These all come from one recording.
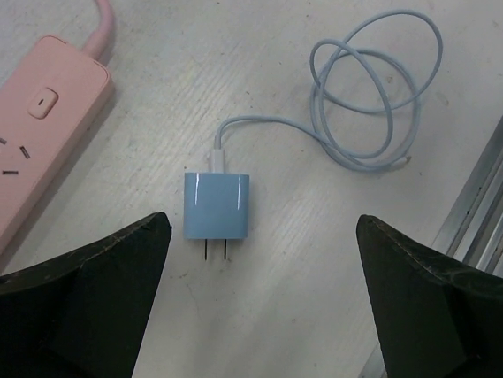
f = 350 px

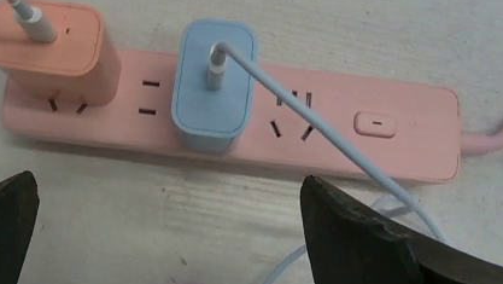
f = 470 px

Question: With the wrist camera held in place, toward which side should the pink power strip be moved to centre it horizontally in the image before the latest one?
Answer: right

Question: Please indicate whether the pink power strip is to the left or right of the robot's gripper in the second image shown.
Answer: right

